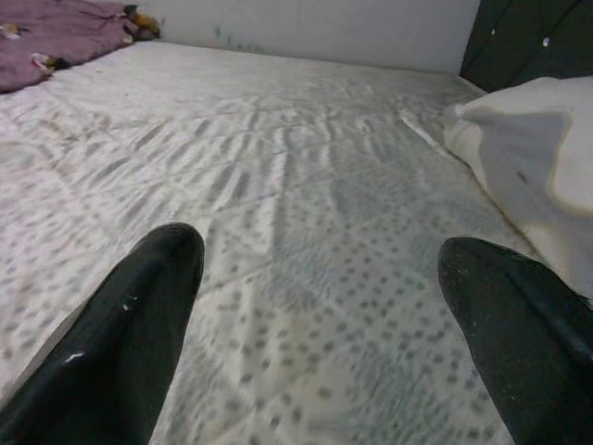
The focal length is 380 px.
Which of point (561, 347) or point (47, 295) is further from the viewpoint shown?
point (47, 295)

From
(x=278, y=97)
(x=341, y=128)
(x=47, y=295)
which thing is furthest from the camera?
(x=278, y=97)

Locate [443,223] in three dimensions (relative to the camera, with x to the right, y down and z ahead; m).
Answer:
(0.175, 0.002, 0.461)

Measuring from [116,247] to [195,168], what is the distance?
0.609 feet

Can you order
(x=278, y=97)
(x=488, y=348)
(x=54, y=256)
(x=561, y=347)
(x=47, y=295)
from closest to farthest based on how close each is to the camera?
(x=561, y=347) → (x=488, y=348) → (x=47, y=295) → (x=54, y=256) → (x=278, y=97)

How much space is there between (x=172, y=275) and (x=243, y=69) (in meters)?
1.085

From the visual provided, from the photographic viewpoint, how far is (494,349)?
78 millimetres

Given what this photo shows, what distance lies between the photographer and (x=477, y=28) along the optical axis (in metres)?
1.201

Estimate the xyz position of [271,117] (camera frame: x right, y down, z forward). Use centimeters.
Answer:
(-5.6, -20.1, 72.4)

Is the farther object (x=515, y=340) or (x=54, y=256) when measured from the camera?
(x=54, y=256)

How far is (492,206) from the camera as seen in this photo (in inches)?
20.35

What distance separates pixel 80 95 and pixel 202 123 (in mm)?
274

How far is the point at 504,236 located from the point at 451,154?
259 mm

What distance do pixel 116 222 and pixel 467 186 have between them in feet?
1.567

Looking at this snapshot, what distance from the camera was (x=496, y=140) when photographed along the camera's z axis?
51.9cm

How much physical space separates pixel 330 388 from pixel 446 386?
0.083 meters

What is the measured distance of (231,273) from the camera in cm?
33.3

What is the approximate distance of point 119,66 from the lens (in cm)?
94.1

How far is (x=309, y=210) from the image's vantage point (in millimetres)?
441

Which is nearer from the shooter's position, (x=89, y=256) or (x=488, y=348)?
(x=488, y=348)

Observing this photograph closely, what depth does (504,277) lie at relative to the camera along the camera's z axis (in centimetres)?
7.5

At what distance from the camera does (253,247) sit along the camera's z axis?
369 mm

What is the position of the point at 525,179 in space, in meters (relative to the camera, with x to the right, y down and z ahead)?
(0.265, -0.050, 0.443)
